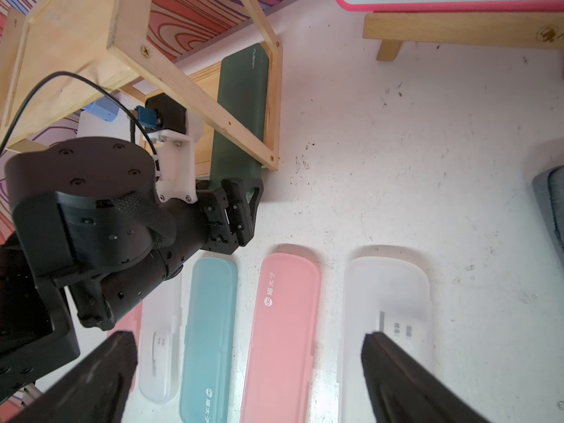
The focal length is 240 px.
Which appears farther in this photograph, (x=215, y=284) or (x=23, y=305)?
(x=215, y=284)

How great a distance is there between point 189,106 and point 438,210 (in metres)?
0.25

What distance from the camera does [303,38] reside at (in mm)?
355

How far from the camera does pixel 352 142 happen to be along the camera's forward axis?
0.30 metres

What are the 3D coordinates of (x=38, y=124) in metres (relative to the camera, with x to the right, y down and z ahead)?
(-0.252, -0.084, 0.215)

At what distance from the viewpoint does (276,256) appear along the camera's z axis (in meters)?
0.30

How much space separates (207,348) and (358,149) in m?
0.32

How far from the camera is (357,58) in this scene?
317 mm

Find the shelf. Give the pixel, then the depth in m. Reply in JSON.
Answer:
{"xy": [182, 87], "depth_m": 0.176}

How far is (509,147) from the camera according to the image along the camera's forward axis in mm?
243

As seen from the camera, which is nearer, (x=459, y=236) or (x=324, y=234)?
(x=459, y=236)

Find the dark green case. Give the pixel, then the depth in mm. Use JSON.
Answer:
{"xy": [242, 110], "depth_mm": 314}

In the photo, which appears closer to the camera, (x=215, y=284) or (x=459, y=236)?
(x=459, y=236)

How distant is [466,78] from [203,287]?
0.39m

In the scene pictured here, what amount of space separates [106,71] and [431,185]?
0.31m

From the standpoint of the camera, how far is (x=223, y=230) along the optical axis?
0.761ft

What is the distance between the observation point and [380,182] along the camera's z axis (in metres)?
0.28

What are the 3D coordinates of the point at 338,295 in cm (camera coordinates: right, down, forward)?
(6.2, 9.0, 28.0)

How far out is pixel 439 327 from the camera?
0.24 metres
